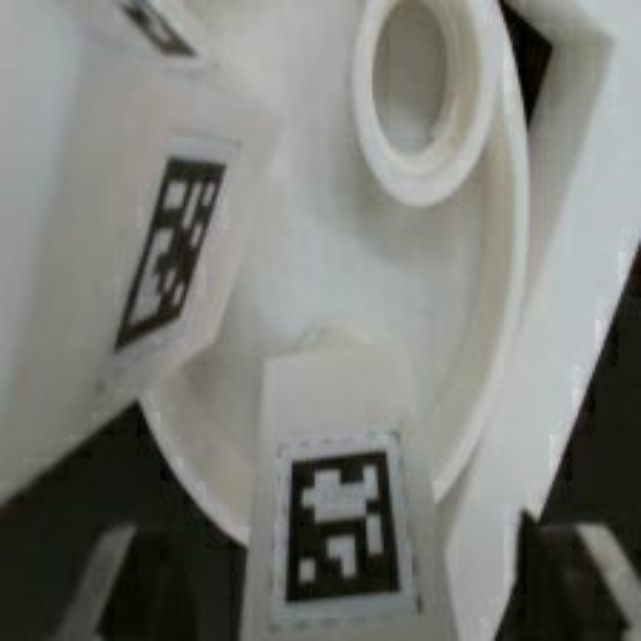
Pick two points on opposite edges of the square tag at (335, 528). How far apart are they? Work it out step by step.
Physical span ≈ 2.4 cm
Edges: (276, 534), (404, 522)
Apparent span = √((404 − 276)² + (534 − 522)²) = 129 px
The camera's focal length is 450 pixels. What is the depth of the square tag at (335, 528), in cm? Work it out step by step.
Distance from the camera = focal length × physical span ÷ apparent span = 450 × 2.4 ÷ 129 = 8.4 cm
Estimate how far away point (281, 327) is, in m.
0.135
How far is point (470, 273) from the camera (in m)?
0.132
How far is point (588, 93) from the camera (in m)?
0.107
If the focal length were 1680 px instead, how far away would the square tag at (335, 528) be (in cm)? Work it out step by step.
Distance from the camera = focal length × physical span ÷ apparent span = 1680 × 2.4 ÷ 129 = 31.3 cm
